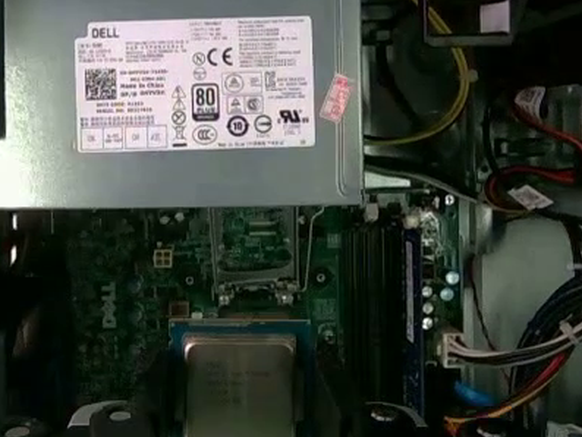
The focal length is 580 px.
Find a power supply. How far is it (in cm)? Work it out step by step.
Position in the image: (164, 93)
Edges: (6, 87), (358, 83)
Size in pixels = √((358 - 6)² + (87 - 83)²) = 352 px
Real size ≈ 11.5 cm
Distance from the camera = focal length · real size / size in pixels = 580 · 11.5 / 352 = 18.9 cm
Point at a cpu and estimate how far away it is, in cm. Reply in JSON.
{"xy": [239, 386], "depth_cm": 14.9}
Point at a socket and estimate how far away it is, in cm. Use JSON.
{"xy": [254, 257], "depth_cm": 33.2}
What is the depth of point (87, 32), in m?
0.190
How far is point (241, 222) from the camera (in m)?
0.333
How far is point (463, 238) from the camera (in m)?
0.342
